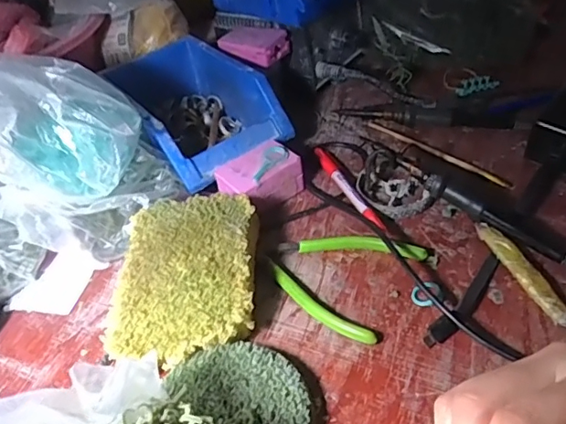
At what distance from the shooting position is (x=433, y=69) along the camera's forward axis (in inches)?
24.37

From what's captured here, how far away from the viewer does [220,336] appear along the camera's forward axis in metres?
0.350

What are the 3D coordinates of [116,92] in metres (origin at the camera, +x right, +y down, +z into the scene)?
(-0.140, -0.101, 0.446)

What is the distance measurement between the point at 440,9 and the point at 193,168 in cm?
30.9

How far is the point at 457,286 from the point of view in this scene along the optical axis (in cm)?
38.5

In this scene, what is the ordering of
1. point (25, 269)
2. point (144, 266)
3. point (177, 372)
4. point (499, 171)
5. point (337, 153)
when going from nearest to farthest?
point (177, 372), point (144, 266), point (25, 269), point (499, 171), point (337, 153)

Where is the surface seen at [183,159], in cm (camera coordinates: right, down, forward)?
(-8.7, -4.6, 46.1)

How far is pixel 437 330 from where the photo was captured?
0.350 meters

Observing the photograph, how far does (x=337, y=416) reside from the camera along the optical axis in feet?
1.066

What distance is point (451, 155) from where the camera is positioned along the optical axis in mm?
493

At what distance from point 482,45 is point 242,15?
0.274m

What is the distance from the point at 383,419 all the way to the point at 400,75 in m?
0.412

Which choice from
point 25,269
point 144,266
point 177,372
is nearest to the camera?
point 177,372

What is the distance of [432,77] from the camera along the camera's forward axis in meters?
0.614

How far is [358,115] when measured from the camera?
55.8cm

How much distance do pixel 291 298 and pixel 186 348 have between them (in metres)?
0.088

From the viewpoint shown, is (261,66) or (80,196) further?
(261,66)

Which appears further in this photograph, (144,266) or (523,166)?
(523,166)

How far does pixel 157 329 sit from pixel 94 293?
10.0cm

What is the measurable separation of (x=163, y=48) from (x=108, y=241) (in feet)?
0.855

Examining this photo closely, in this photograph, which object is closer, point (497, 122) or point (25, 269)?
point (25, 269)

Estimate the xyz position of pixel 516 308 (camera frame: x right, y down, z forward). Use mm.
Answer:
(168, 70, 364)

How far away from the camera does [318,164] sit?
504 millimetres
